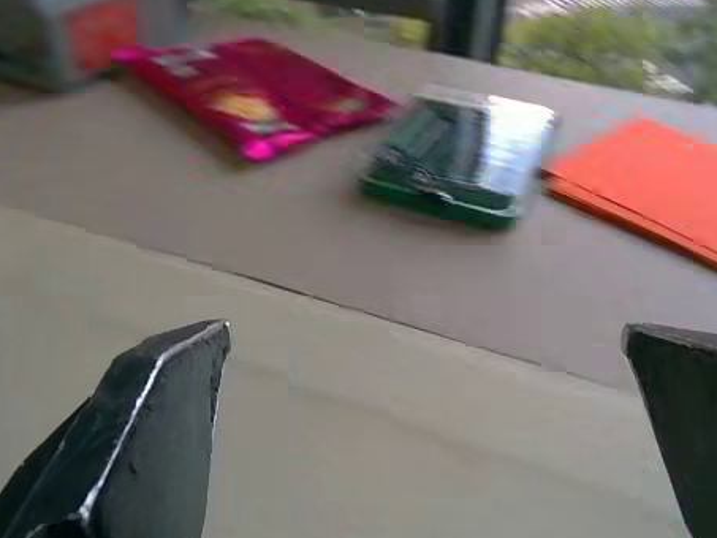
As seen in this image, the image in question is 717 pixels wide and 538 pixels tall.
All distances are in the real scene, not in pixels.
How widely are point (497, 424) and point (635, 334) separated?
15.9 centimetres

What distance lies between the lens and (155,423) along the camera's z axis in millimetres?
75

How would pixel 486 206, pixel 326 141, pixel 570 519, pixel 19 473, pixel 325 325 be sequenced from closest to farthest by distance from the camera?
pixel 19 473 < pixel 570 519 < pixel 325 325 < pixel 486 206 < pixel 326 141

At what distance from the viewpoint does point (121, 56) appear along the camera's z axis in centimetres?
47.0

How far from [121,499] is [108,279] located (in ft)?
0.842

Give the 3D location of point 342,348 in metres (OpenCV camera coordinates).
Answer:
(-0.007, 0.035, 0.276)

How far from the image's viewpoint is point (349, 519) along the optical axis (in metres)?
0.216

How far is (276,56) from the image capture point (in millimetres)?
500

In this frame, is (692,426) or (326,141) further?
(326,141)

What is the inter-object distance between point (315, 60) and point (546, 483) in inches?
15.77

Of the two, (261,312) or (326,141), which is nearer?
(261,312)

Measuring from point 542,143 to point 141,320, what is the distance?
0.275 meters

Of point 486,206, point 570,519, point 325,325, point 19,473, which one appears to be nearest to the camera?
point 19,473

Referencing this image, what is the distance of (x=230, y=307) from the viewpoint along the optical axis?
0.957 feet

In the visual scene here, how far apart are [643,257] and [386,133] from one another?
0.172m

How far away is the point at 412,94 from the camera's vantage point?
0.482 m

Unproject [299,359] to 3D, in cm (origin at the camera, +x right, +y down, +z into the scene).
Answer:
(-2.5, 3.9, 27.0)

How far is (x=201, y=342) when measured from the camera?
93mm

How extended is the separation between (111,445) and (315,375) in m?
0.200

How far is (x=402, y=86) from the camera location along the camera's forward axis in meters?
0.489

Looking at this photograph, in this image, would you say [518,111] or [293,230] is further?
[518,111]

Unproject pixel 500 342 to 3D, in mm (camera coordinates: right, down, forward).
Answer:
(66, 34, 282)

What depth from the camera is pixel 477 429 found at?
247 mm
